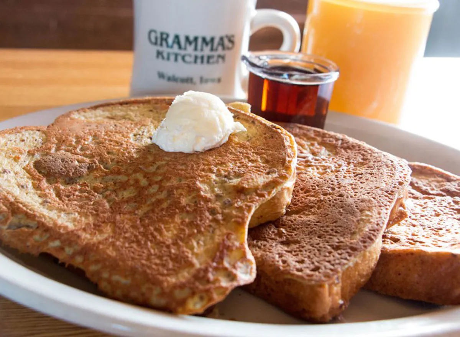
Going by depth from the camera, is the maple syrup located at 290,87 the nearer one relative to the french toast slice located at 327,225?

Nope.

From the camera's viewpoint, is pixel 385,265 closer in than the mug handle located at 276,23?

Yep.

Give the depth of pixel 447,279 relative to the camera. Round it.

31 cm.

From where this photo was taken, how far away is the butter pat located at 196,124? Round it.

34 cm.

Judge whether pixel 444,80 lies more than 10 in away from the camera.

Yep.

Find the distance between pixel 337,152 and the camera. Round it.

39 cm.

